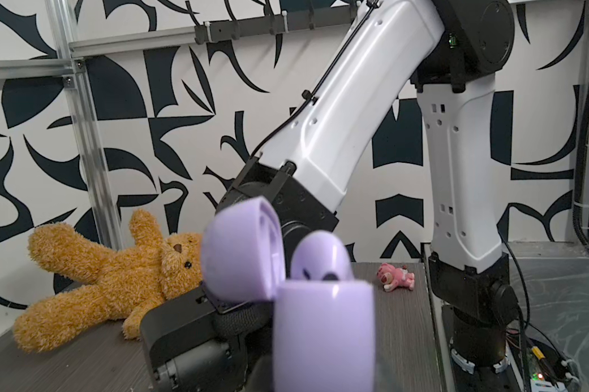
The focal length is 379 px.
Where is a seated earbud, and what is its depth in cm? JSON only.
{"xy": [322, 257], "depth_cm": 7.3}
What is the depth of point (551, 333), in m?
0.52
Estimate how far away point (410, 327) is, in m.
0.56
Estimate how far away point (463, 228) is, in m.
0.41
